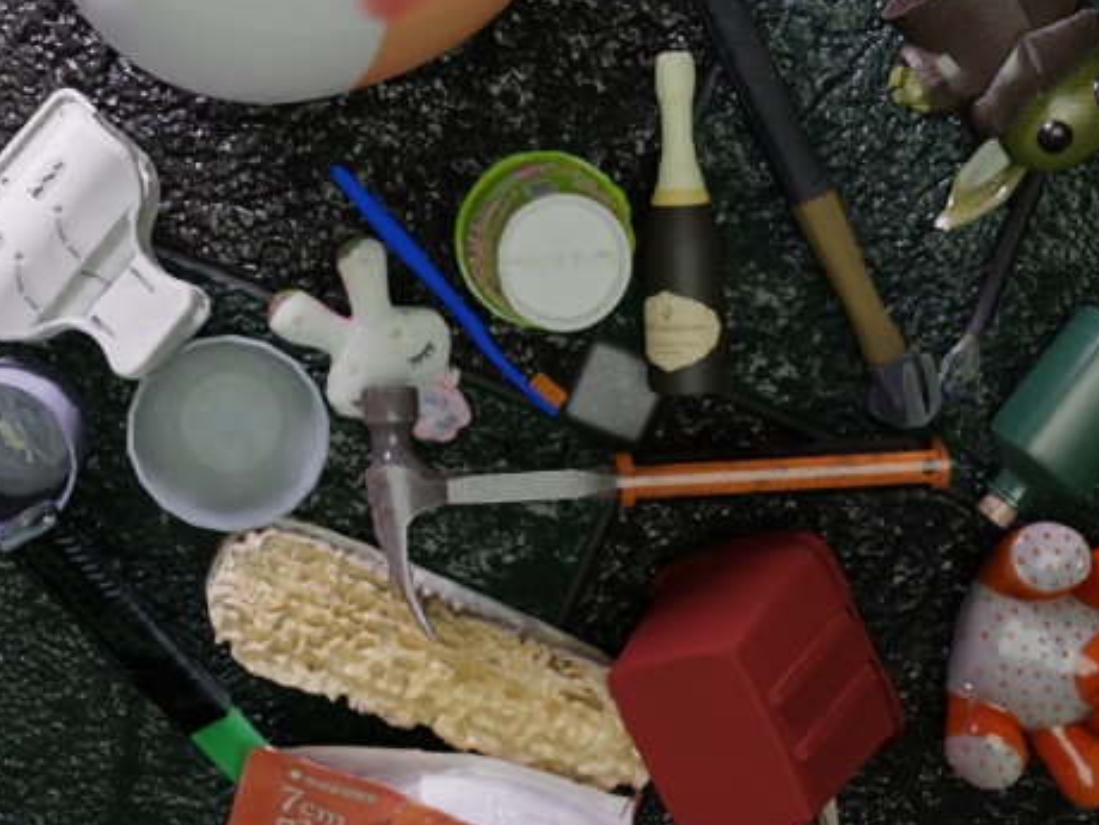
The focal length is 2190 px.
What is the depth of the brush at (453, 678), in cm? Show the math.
Edge pixels: (205, 583), (630, 737)
True size parallel to the image plane ≈ 25.3 cm
Size in pixels = √((630 − 205)² + (737 − 583)²) = 452 px
Depth = focal length × true size / size in pixels = 2190 × 25.3 / 452 = 122.6 cm
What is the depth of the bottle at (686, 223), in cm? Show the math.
Edge pixels: (673, 49), (688, 396)
True size parallel to the image plane ≈ 18.9 cm
Size in pixels = √((688 − 673)² + (396 − 49)²) = 347 px
Depth = focal length × true size / size in pixels = 2190 × 18.9 / 347 = 119.3 cm
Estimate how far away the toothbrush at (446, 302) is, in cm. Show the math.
Edge pixels: (331, 166), (554, 416)
True size parallel to the image plane ≈ 18.4 cm
Size in pixels = √((554 − 331)² + (416 − 166)²) = 335 px
Depth = focal length × true size / size in pixels = 2190 × 18.4 / 335 = 120.3 cm
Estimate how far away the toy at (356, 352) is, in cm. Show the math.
Edge pixels: (338, 254), (470, 421)
True size parallel to the image plane ≈ 11.6 cm
Size in pixels = √((470 − 338)² + (421 − 254)²) = 213 px
Depth = focal length × true size / size in pixels = 2190 × 11.6 / 213 = 119.3 cm
